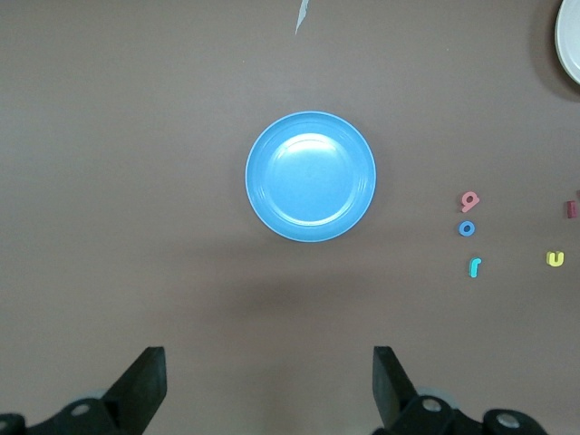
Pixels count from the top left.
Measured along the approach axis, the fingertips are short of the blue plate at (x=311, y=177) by 397 mm.
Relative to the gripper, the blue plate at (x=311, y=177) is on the right.
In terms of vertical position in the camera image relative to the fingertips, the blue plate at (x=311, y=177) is further up.
